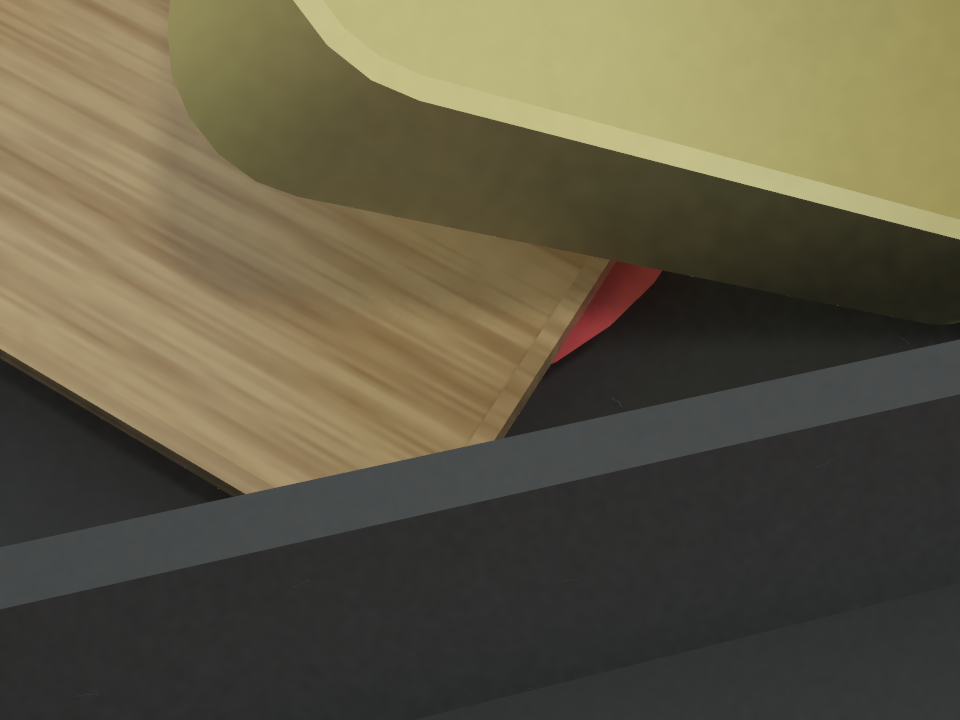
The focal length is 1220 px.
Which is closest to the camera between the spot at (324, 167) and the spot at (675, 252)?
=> The spot at (324, 167).
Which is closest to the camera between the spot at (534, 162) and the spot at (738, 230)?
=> The spot at (534, 162).
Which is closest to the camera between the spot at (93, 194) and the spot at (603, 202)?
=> The spot at (603, 202).
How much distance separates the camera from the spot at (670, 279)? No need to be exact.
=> 431 mm.
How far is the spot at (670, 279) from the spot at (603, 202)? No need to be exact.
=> 133 mm.
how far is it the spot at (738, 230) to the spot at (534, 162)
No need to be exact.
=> 72 mm.
